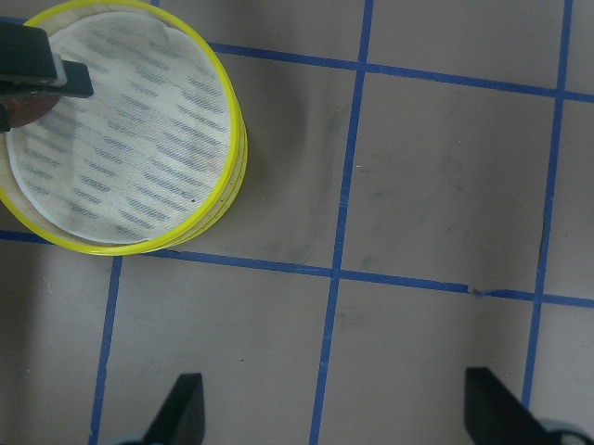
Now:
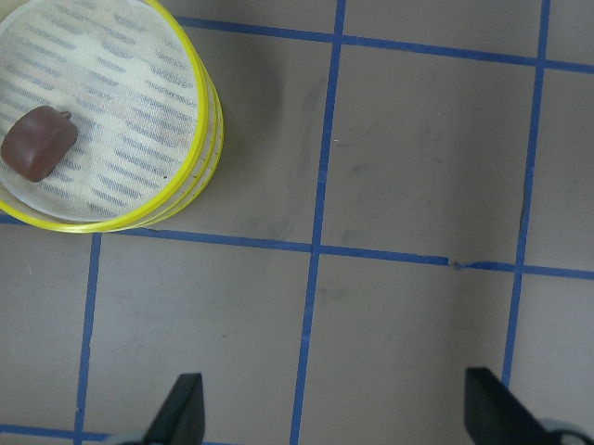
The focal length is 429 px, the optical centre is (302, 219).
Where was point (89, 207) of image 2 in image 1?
[116, 229]
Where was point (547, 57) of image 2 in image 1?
[566, 89]
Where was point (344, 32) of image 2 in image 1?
[368, 61]
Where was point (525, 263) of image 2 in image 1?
[545, 292]
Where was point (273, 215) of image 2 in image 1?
[294, 239]
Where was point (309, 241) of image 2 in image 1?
[329, 266]
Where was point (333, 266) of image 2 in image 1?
[353, 291]
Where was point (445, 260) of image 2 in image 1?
[465, 287]
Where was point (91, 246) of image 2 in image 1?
[112, 267]
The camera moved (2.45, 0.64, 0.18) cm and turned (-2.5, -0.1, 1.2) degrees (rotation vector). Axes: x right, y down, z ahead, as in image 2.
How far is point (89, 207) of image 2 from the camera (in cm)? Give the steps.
In image 1: (116, 229)
Lens distortion: small
Without the rotation = (116, 229) rotated by (2.5, 0.1, -1.2) degrees = (117, 214)
Disparity in x = 117 − 89 = 28 px
Pixels from centre = 117 − 302 = -185 px
Depth = (focal length × move right − pixels from centre × move ahead) / disparity = (429 × 2.45 − (-185) × 0.18) / 28 = (1051.05 − (-33.3)) / 28 = 1084.35 / 28 = 38.7 cm
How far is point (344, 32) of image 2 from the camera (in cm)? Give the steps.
In image 1: (368, 61)
Lens distortion: small
Without the rotation = (368, 61) rotated by (2.5, 0.1, -1.2) degrees = (366, 38)
Disparity in x = 366 − 344 = 22 px
Pixels from centre = 366 − 302 = 64 px
Depth = (focal length × move right − pixels from centre × move ahead) / disparity = (429 × 2.45 − 64 × 0.18) / 22 = (1051.05 − 11.52) / 22 = 1039.53 / 22 = 47.3 cm
